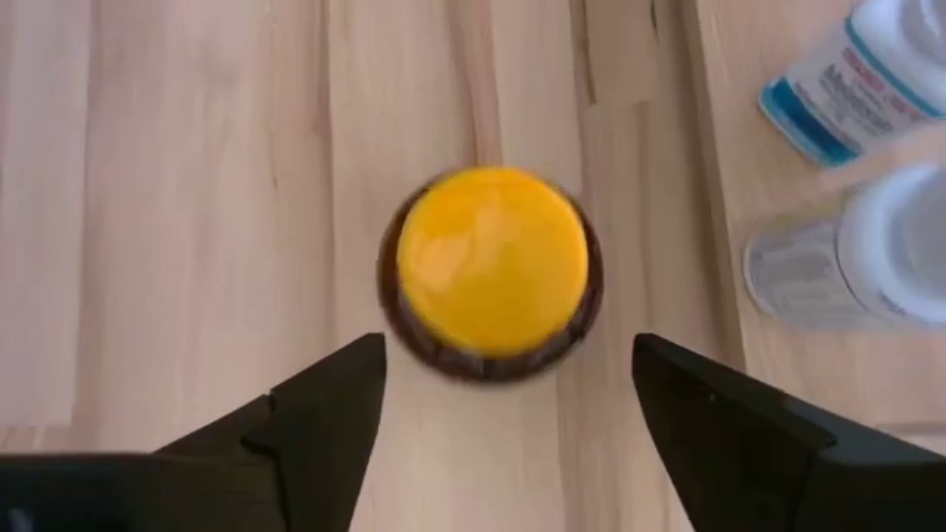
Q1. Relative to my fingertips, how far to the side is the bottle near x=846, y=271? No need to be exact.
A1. right by 11 cm

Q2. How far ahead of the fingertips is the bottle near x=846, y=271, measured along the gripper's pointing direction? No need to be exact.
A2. 5 cm

